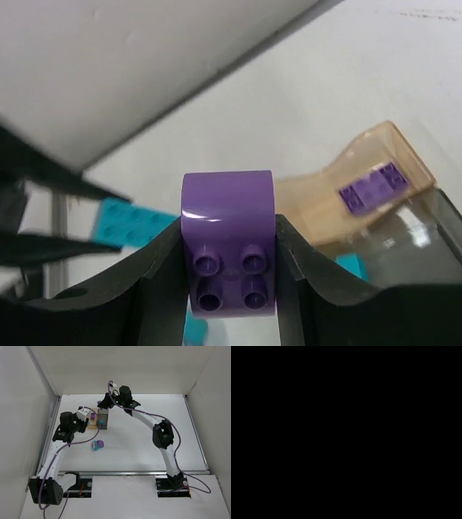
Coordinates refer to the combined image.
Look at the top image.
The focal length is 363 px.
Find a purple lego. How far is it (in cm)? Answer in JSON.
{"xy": [227, 205], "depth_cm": 11.9}
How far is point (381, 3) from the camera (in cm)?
49.8
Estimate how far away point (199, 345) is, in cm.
38.3
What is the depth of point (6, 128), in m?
0.216
